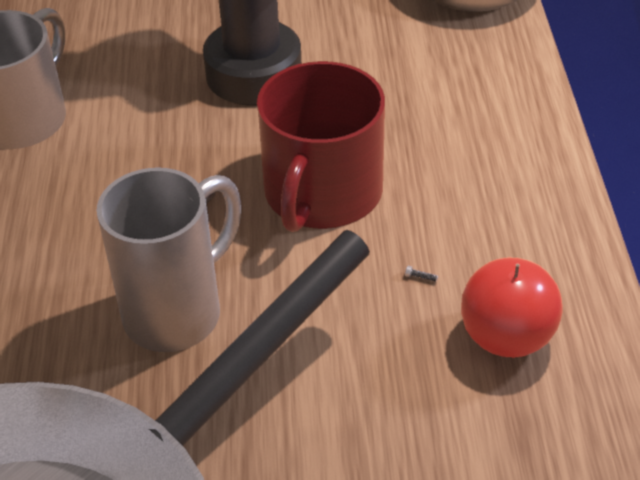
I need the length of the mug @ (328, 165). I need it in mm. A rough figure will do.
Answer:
119 millimetres.
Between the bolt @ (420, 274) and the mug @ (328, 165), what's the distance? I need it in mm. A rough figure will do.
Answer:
97 millimetres.
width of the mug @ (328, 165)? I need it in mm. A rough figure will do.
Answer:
84 millimetres.
